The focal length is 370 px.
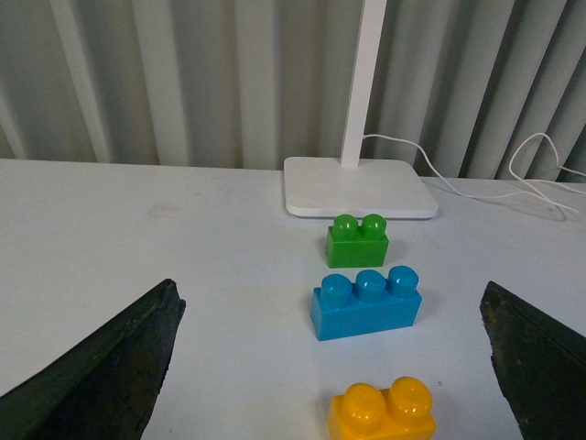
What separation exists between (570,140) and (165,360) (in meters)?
0.741

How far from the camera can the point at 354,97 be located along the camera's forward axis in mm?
544

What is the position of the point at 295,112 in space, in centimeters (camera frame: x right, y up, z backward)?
(0.5, 20.2, -65.4)

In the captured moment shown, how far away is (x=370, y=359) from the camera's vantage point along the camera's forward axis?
1.039 ft

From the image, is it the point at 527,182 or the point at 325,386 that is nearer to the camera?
the point at 325,386

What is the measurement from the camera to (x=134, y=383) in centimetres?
7.7

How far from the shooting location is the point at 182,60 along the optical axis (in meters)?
0.586

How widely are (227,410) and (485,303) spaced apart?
0.234 meters

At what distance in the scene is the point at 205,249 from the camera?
1.441 ft

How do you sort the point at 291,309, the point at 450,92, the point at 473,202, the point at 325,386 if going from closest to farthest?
1. the point at 325,386
2. the point at 291,309
3. the point at 473,202
4. the point at 450,92

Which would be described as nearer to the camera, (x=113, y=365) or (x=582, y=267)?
(x=113, y=365)

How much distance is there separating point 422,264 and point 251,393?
253 millimetres

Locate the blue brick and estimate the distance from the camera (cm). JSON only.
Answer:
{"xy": [365, 303], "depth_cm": 31.6}

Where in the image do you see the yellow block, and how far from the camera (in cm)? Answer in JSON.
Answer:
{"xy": [382, 412], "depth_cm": 21.9}

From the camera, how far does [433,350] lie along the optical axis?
327mm

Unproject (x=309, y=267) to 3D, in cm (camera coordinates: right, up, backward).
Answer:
(2.0, -4.8, -41.9)

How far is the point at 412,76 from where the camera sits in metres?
0.593

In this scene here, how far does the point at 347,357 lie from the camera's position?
12.53 inches

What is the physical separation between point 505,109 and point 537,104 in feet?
0.154
